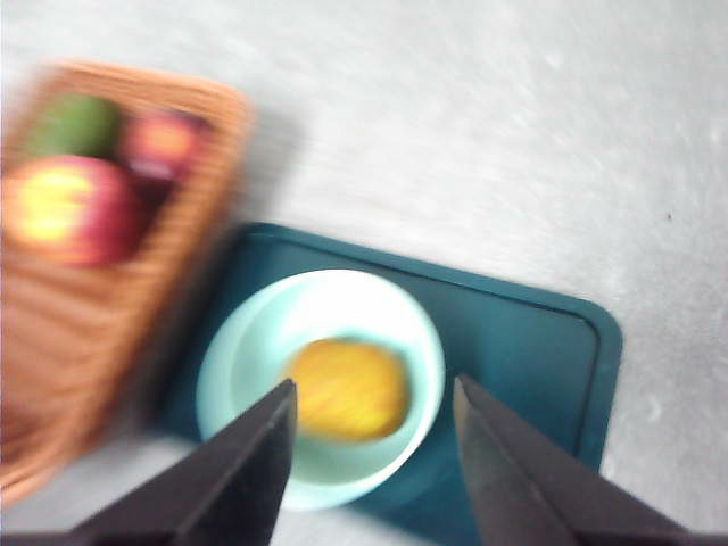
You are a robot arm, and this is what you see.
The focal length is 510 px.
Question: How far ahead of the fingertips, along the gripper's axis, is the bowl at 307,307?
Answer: 17.9 centimetres.

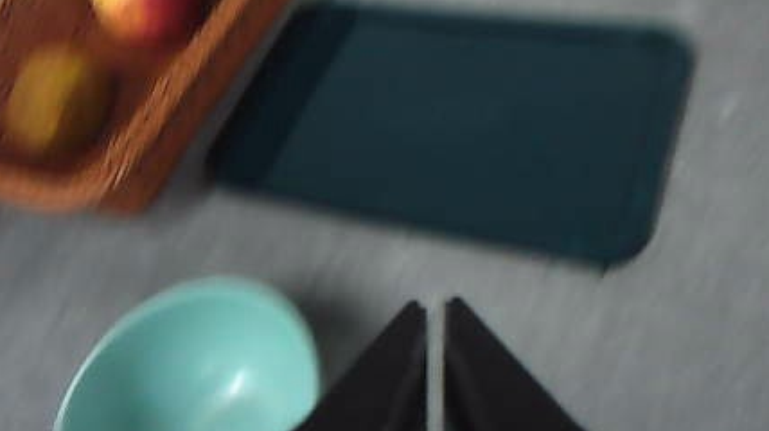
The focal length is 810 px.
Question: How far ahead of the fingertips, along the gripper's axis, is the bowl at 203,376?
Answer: 22.4 centimetres.

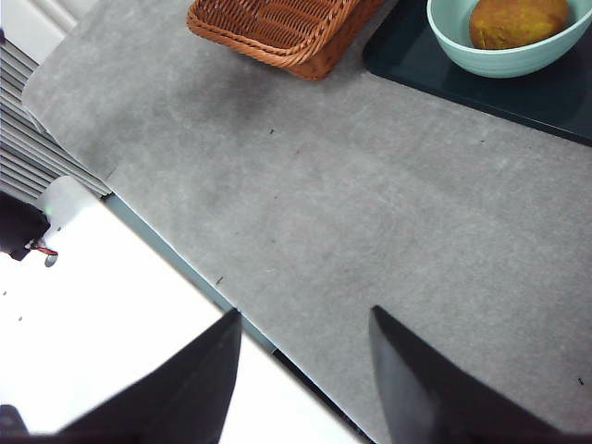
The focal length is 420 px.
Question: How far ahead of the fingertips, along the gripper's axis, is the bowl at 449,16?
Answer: 27.6 centimetres.

